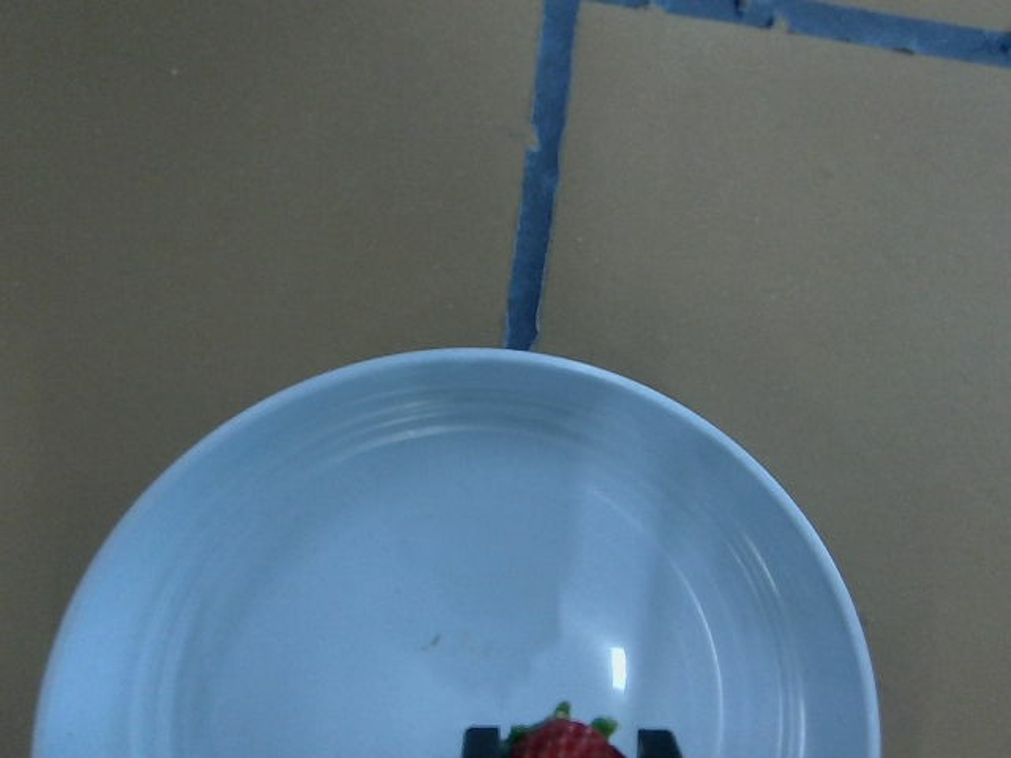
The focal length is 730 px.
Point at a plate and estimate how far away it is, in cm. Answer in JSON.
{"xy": [430, 544], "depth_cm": 19.4}
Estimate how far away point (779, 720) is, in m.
0.20
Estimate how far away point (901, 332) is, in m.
0.21
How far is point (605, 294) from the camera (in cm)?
19.9
